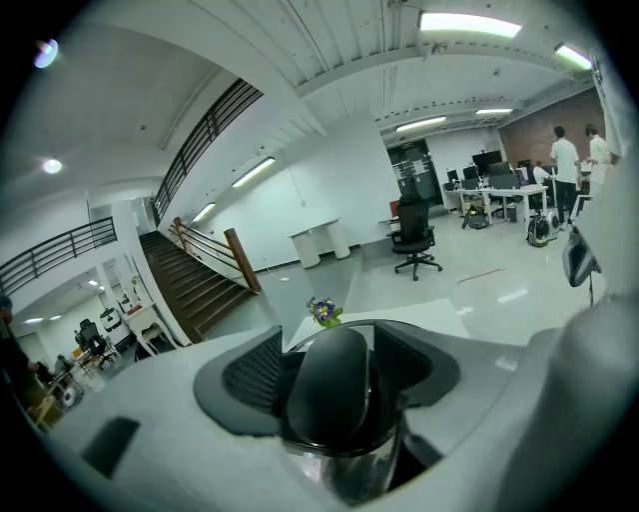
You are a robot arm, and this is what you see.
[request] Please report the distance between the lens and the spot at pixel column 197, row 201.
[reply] 3225 millimeters
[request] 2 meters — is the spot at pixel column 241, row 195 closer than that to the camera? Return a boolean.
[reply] False
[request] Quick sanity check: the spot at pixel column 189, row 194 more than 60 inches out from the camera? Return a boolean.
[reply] True
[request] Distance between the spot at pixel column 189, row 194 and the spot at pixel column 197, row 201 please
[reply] 684 millimeters
